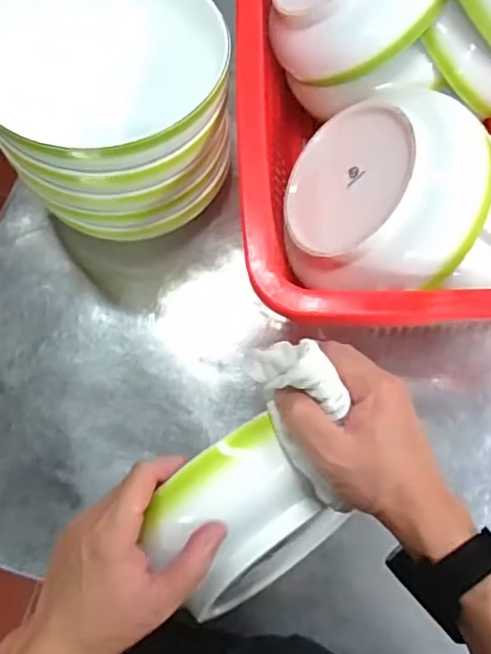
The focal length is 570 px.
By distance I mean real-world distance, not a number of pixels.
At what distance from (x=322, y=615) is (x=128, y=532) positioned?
1.016 ft

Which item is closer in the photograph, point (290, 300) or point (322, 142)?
point (290, 300)

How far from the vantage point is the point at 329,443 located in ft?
1.201

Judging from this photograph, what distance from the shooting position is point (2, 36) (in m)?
0.540

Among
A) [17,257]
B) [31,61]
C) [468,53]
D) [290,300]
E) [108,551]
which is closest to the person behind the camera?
[108,551]

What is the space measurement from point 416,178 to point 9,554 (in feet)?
1.805

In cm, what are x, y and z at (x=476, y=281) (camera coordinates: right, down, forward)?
(22.7, -4.6, 54.7)

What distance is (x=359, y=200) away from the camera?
1.794 ft

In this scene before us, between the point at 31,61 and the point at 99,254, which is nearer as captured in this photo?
the point at 31,61

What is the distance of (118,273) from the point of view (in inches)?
28.91

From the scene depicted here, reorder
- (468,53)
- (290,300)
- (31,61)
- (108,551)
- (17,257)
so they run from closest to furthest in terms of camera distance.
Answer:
(108,551) → (290,300) → (31,61) → (468,53) → (17,257)

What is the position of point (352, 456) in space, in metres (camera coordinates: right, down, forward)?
(0.069, 0.081, 0.365)

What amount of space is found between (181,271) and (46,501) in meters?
0.297

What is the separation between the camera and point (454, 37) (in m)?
0.611

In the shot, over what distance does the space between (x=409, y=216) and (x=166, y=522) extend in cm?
33.1

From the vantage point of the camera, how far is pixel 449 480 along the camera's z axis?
0.632 meters

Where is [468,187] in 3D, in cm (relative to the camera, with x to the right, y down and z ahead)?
(20.4, -12.8, 50.6)

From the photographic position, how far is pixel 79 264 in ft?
2.348

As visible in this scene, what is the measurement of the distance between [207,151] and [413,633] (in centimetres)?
54.2

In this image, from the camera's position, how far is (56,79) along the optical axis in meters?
0.557

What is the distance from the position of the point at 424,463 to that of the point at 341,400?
71 mm

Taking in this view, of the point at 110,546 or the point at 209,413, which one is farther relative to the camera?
the point at 209,413

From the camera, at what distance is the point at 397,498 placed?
1.202ft
